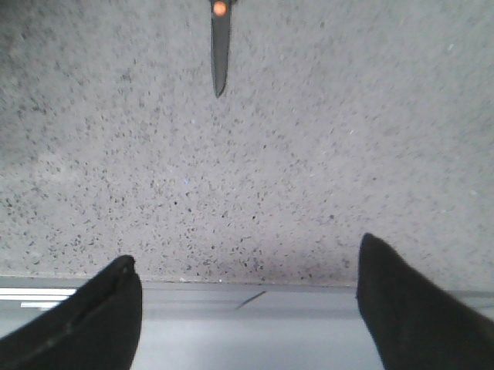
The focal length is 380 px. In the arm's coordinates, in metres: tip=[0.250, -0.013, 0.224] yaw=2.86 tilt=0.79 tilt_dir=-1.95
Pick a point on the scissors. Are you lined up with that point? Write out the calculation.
Scissors: at (218, 48)
Spot straight below the gripper: (233, 313)
Offset right in the picture ≈ -0.011 m
Offset up in the picture ≈ 0.194 m
Picture right, in the arm's axes = (cos(yaw), sin(yaw)) = (cos(2.86), sin(2.86)) = (-0.961, 0.278)
Picture up, in the arm's axes = (-sin(yaw), cos(yaw)) = (-0.278, -0.961)
Move = offset right × picture right + offset up × picture up = -0.011 × (-0.961, 0.278) + 0.194 × (-0.278, -0.961) = (-0.043, -0.189) m
Target = tip + move = (0.250, -0.013) + (-0.043, -0.189) = (0.207, -0.202) m
Length of the move = √((-0.043)² + (-0.189)²) = 0.194 m
Lined up (within 0.02 m)? 0.194 ≥ 0.02, so no
